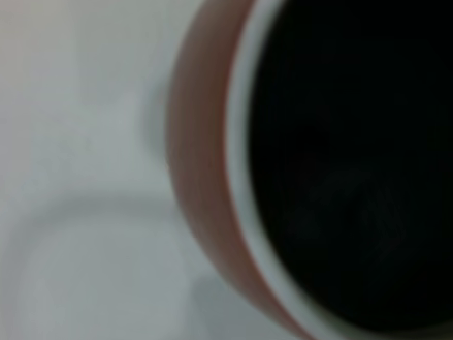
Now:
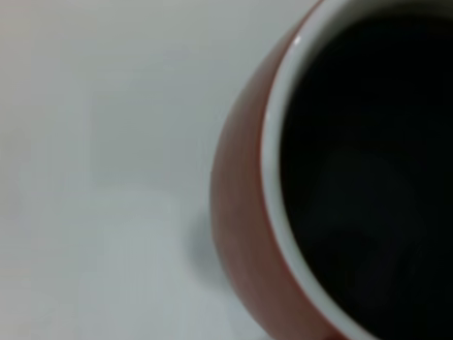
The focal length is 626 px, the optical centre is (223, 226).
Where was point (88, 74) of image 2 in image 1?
out of view
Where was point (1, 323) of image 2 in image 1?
out of view
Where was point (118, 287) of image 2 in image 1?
out of view
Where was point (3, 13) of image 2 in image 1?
out of view
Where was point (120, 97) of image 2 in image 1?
out of view
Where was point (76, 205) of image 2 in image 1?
out of view
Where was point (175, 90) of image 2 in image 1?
out of view
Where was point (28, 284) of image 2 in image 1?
out of view
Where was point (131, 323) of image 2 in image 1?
out of view
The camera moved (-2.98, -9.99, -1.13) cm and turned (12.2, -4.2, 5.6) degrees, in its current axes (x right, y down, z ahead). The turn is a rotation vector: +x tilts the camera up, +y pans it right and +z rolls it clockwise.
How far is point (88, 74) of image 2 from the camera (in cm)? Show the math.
In image 1: out of view, so can't triangulate
Depth ≈ 21.7 cm
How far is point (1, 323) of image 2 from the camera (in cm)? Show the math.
In image 1: out of view, so can't triangulate
Depth ≈ 20.9 cm
